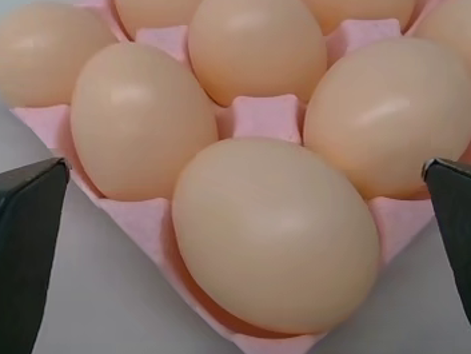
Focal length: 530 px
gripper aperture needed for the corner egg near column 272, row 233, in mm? roughly 46 millimeters
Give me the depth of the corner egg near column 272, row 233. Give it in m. roughly 0.101 meters
